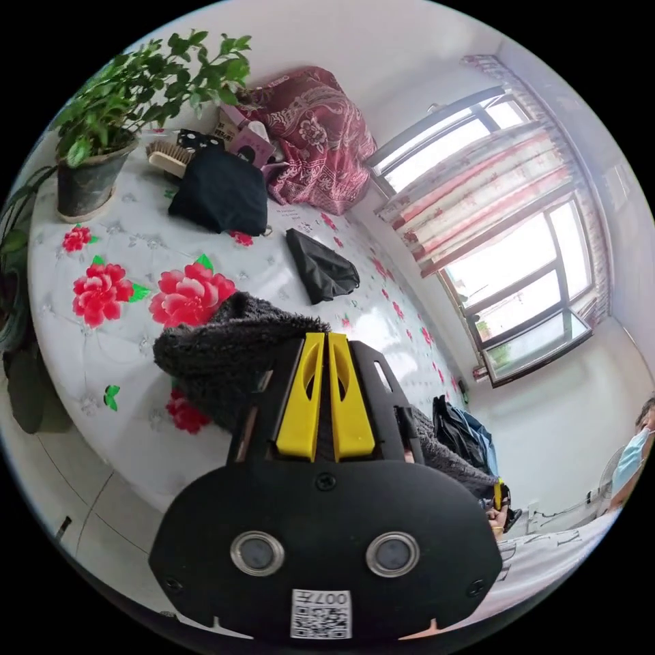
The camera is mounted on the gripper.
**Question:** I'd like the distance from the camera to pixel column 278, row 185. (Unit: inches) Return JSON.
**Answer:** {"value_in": 26.6}

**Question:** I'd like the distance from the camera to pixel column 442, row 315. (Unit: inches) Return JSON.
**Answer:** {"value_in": 70.5}

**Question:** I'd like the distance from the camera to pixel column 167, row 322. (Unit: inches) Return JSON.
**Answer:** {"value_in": 10.6}

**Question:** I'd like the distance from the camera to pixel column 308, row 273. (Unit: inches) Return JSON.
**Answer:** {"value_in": 24.3}

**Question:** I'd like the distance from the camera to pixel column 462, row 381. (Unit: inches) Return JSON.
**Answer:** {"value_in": 80.8}

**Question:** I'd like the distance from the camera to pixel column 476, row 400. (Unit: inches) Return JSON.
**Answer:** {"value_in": 75.2}

